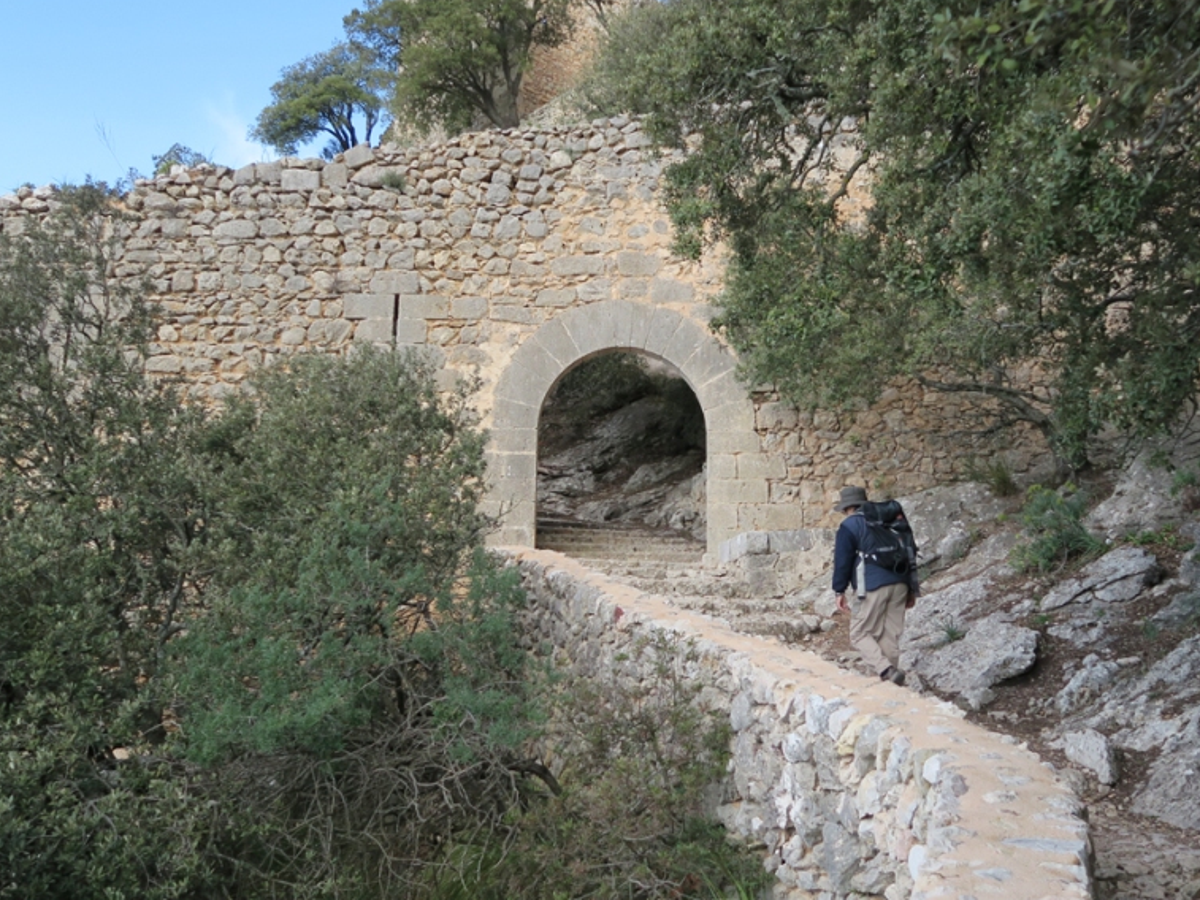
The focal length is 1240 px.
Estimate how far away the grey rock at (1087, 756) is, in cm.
563.7
